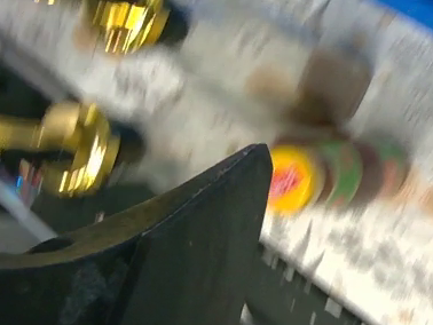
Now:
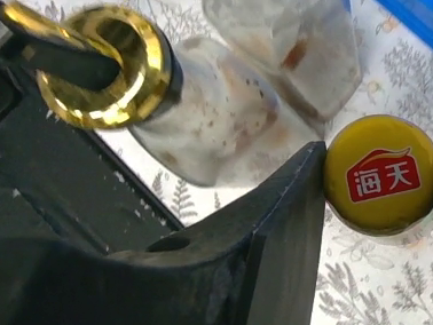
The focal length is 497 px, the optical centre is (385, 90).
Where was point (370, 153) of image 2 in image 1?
moved
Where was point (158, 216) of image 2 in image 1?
hidden
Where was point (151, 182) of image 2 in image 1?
hidden
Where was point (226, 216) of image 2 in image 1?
on the gripper
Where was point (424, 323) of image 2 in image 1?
out of view
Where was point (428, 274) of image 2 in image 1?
out of view
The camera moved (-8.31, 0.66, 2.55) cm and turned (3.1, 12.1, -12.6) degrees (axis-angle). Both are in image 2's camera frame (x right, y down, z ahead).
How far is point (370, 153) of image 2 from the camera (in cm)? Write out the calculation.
Match in image 1: it moved, so can't triangulate
Estimated depth ≈ 13.3 cm
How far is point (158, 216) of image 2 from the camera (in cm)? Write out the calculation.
Match in image 1: hidden, so can't triangulate
Estimated depth ≈ 37.9 cm
